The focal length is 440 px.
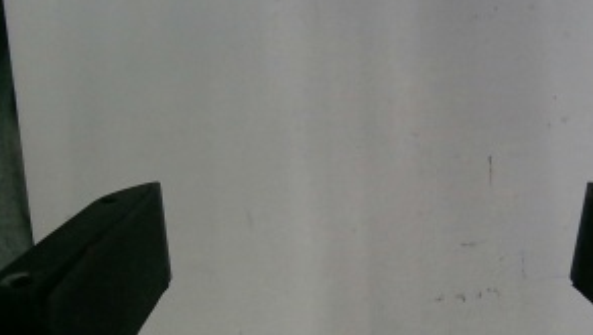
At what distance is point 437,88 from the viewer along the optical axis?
0.219 m

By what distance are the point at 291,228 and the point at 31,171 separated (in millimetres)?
137

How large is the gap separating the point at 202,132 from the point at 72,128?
2.64 inches

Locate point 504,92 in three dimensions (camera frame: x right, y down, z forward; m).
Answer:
(0.106, -0.038, 0.217)

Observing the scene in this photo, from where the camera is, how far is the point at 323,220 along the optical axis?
226 millimetres

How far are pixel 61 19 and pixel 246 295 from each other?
17.0cm

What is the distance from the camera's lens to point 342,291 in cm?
22.7

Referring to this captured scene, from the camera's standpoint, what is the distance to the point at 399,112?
0.221 m

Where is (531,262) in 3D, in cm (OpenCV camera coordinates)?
(12.1, 4.9, 21.9)

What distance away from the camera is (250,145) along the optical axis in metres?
0.228

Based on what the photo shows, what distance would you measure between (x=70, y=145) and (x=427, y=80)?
0.609ft

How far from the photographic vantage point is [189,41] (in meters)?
0.229

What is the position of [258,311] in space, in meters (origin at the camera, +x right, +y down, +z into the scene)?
(-0.019, 0.075, 0.230)

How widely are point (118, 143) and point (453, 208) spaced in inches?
6.88

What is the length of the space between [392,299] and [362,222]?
4.3 cm

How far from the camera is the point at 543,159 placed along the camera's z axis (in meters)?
0.216

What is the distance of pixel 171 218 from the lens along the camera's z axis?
232 millimetres

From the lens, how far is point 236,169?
229 mm
